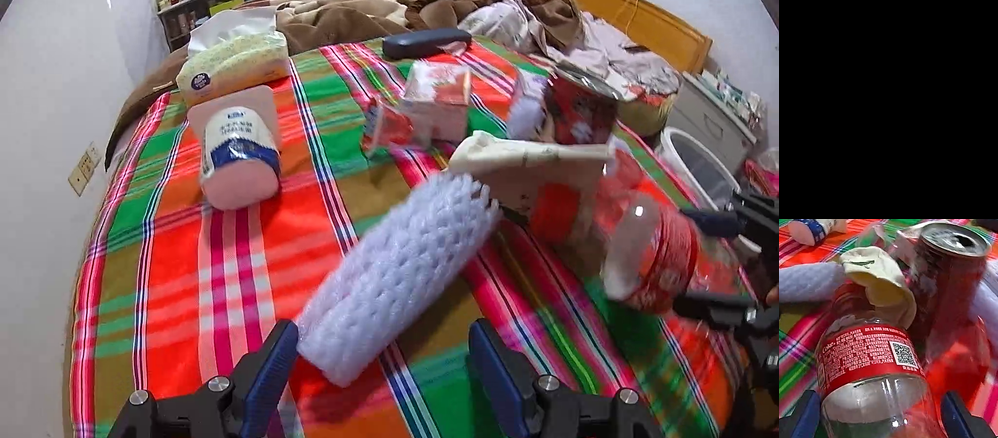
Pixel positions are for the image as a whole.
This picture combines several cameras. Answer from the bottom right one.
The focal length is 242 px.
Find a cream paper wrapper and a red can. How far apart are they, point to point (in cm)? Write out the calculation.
Cream paper wrapper: pixel (879, 279), depth ≈ 16.0 cm
Red can: pixel (946, 284), depth ≈ 14.1 cm
Gap in the image plane ≈ 4.1 cm
Depth gap = 16.0 − 14.1 = 1.9 cm
Straight-line distance = √(gap in the image plane² + depth gap²) = √(4.1² + 1.9²) = 4.5 cm
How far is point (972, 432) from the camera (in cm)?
7.7
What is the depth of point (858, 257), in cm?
17.6
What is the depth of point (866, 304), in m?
0.163
